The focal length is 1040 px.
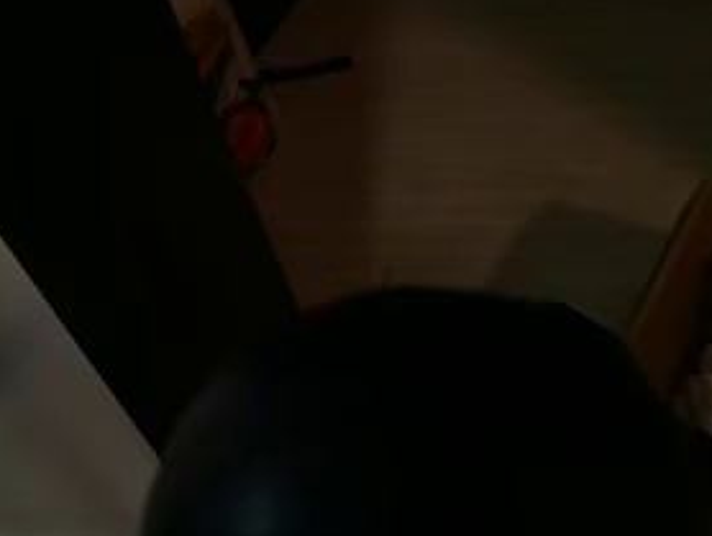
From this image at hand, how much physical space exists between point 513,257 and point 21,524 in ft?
1.57

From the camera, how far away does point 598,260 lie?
3.115ft

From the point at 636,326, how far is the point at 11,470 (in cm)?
42.6

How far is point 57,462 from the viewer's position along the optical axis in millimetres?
666

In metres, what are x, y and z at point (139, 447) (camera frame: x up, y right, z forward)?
(-0.104, -0.128, 0.627)

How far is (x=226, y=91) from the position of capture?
103.2 cm

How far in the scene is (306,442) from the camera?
76 mm

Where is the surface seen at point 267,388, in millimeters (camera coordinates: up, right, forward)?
(-9, -7, 82)

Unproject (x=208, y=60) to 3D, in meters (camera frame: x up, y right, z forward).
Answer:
(0.203, -0.144, 1.002)

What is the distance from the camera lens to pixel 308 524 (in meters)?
0.07

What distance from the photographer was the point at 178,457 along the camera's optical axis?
8.7cm

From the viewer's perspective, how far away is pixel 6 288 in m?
0.51

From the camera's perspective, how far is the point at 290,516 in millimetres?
75

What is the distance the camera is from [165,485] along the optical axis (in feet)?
0.28
